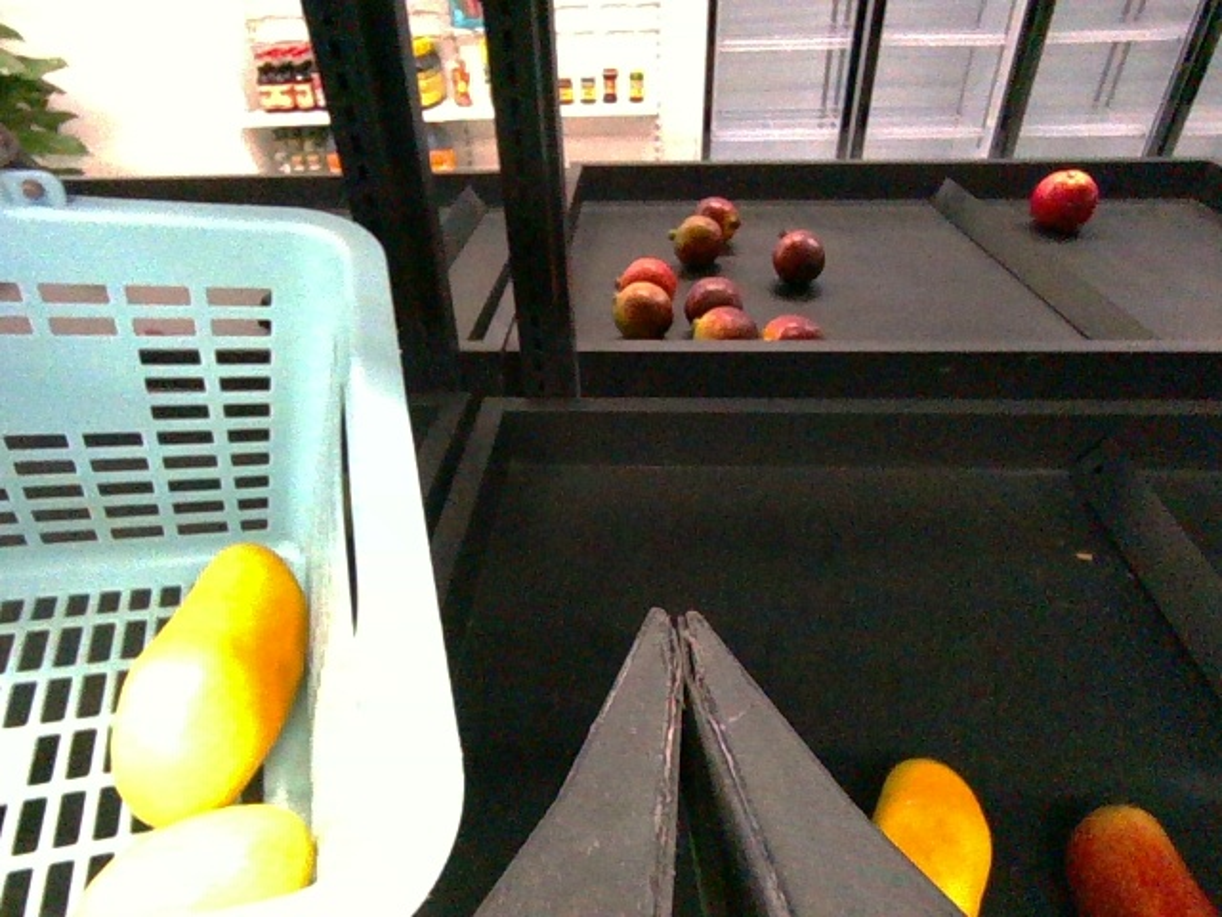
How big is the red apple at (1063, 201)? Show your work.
Actual span ≈ 9.6 cm
Endpoints: (1042, 180), (1085, 223)
Span in the image = √((1085 − 1042)² + (223 − 180)²) = 61 px
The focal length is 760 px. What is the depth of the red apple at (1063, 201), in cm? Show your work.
Depth = focal length × actual span ÷ span in the image = 760 × 9.6 ÷ 61 = 119.6 cm
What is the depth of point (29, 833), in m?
0.309
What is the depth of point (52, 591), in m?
0.380
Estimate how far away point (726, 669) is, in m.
0.084
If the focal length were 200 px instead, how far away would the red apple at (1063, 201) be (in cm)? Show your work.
Depth = focal length × actual span ÷ span in the image = 200 × 9.6 ÷ 61 = 31.5 cm
